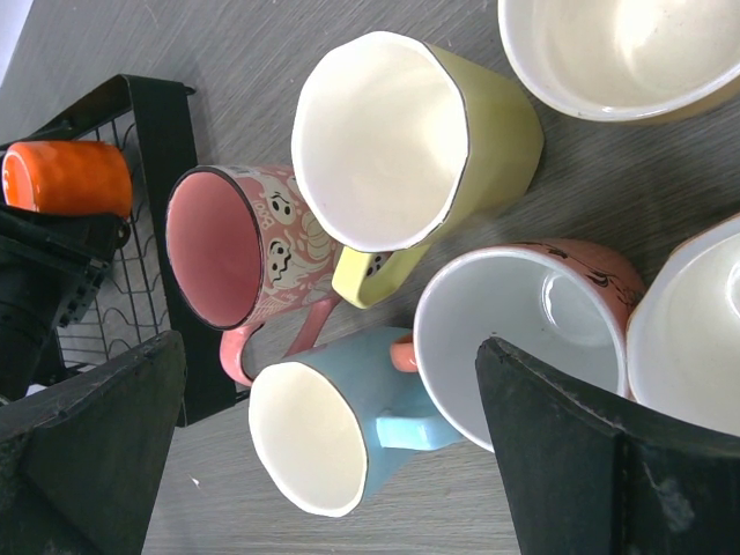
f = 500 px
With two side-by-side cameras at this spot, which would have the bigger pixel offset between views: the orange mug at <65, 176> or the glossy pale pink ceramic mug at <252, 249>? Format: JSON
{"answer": "the glossy pale pink ceramic mug"}

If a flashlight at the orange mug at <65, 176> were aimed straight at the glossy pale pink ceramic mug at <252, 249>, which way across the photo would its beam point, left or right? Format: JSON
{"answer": "right"}

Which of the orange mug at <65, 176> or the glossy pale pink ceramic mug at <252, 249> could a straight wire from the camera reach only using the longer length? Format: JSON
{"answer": "the orange mug"}

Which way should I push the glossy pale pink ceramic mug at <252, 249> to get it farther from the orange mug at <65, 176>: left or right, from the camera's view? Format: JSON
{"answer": "right"}

